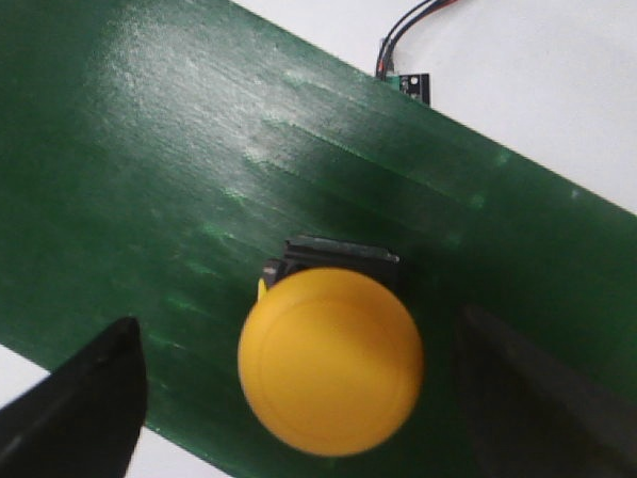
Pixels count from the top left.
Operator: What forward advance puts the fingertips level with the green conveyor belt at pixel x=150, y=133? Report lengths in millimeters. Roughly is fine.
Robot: 83 mm
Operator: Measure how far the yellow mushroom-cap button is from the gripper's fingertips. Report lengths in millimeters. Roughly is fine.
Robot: 12 mm
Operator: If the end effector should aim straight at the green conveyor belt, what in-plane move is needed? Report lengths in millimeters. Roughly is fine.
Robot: left by 53 mm; up by 31 mm
